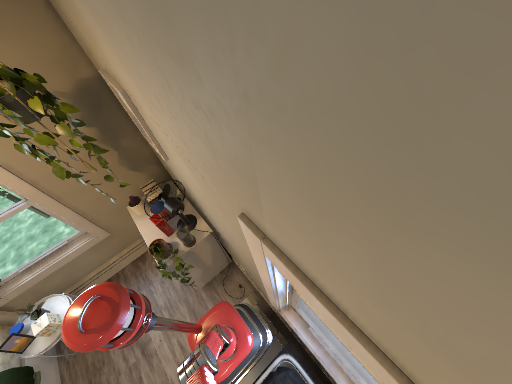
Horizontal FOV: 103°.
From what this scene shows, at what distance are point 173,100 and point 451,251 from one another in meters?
0.424

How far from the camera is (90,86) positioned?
1.339m

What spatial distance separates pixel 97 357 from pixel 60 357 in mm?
387

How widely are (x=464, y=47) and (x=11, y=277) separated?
287.8 cm

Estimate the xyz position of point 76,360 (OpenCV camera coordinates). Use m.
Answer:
(-1.705, 1.600, 1.932)

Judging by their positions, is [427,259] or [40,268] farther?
[40,268]

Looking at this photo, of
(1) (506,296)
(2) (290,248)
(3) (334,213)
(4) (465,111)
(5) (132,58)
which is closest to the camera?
(4) (465,111)

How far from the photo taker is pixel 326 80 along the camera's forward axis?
0.376 feet

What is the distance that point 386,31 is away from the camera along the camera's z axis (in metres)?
0.082

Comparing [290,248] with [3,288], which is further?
[3,288]

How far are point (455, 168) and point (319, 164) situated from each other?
82mm

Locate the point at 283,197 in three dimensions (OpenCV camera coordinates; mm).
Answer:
(34, 7, 255)

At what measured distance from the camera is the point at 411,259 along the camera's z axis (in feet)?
0.481

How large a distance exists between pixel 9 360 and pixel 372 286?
9.406 feet

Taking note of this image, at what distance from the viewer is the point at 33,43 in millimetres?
1092

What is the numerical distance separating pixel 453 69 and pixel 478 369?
0.758 feet

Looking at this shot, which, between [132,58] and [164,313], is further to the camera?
[164,313]

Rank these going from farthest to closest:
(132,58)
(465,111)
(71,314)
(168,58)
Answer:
(71,314) > (132,58) > (168,58) > (465,111)

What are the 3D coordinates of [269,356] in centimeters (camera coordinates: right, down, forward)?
(11.0, 134.5, 166.3)

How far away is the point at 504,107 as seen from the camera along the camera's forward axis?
0.069 m

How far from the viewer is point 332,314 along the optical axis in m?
0.343

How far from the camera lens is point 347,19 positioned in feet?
0.293

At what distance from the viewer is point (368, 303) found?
0.247 m
